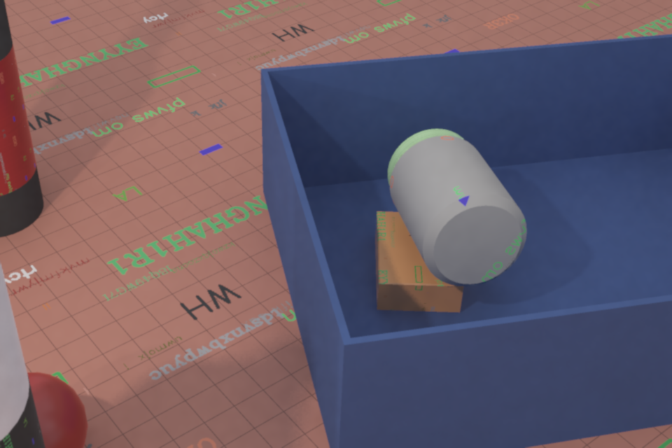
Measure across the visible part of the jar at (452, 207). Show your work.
Actual span ≈ 7.2 cm
Endpoints: (409, 233), (498, 180)
Apparent span = sqrt((498 - 409)^2 + (233 - 180)^2) = 104 px
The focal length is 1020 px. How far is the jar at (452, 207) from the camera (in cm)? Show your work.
Distance = focal length * actual span / apparent span = 1020 * 7.2 / 104 = 70.6 cm
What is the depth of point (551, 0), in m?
1.156
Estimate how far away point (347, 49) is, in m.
1.057
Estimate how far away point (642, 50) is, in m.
0.851
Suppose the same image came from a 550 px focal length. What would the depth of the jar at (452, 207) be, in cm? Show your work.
Distance = focal length * actual span / apparent span = 550 * 7.2 / 104 = 38.1 cm
